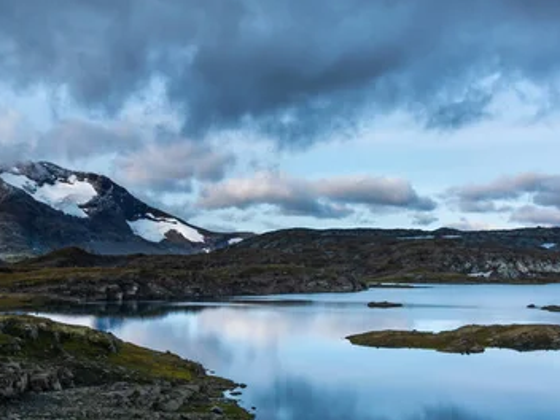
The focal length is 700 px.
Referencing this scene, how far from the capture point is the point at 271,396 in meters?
71.3

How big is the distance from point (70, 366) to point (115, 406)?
717 inches

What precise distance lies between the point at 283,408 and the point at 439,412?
14.4m

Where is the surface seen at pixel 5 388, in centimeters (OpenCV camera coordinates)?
(-2039, 1334, 5321)

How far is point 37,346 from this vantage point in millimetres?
74882

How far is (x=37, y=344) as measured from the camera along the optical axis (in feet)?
247

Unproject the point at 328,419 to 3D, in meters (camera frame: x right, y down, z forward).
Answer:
(4.29, 18.35, 61.35)

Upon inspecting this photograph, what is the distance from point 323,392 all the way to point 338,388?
2.46 meters

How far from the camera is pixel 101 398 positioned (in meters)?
56.3

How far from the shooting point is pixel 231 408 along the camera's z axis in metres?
61.2

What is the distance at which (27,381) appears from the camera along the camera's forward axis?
190 feet

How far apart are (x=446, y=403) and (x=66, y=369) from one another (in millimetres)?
36147

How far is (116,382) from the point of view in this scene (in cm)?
6775

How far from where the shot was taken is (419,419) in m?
60.9

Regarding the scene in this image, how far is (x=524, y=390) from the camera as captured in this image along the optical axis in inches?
2872

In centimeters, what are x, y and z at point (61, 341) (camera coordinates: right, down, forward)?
(-2444, 1472, 7972)
